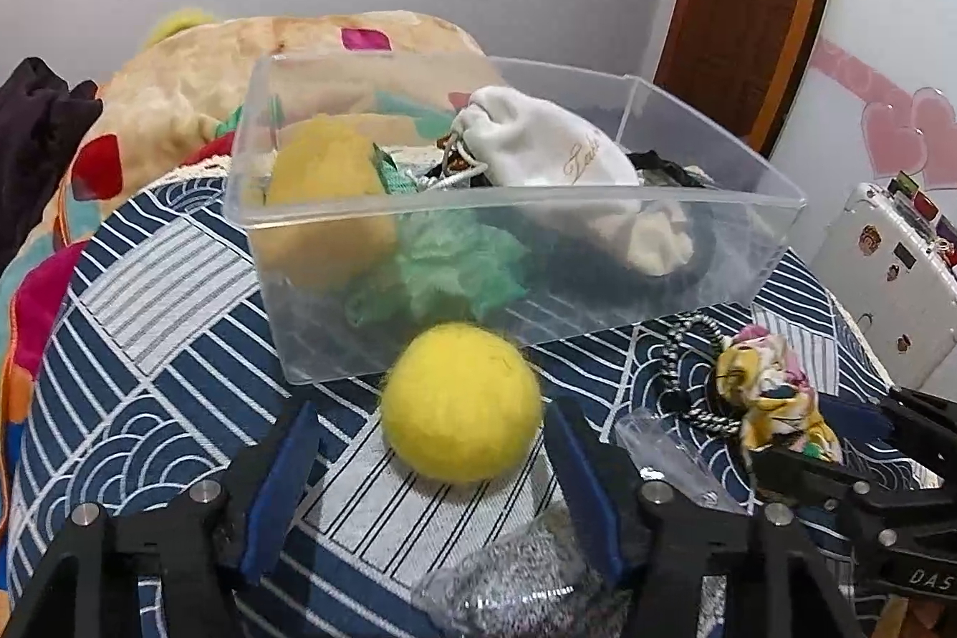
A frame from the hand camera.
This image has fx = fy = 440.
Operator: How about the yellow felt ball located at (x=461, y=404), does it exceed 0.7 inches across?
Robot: Yep
